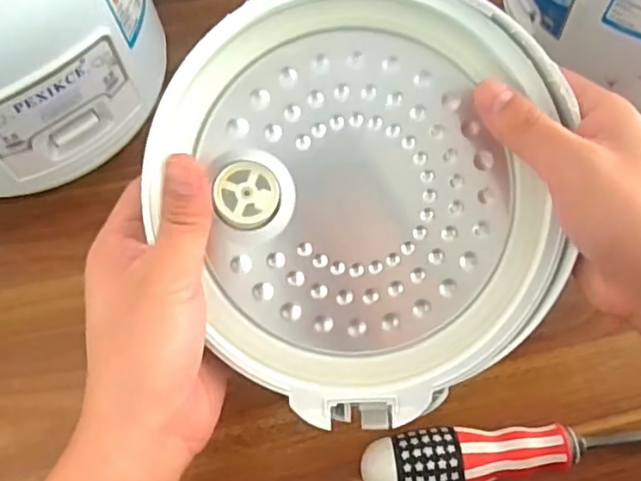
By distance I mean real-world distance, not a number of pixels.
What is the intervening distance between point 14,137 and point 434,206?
24.7cm

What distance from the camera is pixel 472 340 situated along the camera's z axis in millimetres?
309

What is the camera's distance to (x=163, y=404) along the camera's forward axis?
10.39 inches

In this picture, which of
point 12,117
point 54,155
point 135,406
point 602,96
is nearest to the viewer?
point 135,406

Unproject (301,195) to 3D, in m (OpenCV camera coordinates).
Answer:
(-0.009, -0.022, 0.307)

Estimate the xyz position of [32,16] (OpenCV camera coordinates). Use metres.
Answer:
(-0.147, -0.114, 0.321)

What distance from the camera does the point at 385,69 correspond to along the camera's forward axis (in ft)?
0.987

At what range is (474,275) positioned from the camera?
0.311m

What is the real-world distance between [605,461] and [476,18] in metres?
0.259

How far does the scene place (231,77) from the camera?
293mm

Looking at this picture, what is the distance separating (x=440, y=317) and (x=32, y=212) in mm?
302

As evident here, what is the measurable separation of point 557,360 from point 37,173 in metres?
0.347

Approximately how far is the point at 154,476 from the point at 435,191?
0.609 ft

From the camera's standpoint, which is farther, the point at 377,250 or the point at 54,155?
the point at 54,155

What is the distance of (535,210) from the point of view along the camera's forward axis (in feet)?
1.002

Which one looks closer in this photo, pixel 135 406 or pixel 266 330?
pixel 135 406

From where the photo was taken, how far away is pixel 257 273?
1.007 ft

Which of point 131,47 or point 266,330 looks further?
point 131,47

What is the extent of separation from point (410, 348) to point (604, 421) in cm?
14.0

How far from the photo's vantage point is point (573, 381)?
36.8 centimetres

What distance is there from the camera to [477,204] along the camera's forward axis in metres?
0.310

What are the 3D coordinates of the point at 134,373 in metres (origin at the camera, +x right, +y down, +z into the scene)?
(-0.077, 0.055, 0.261)

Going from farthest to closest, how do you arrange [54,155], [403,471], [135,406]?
[54,155] → [403,471] → [135,406]
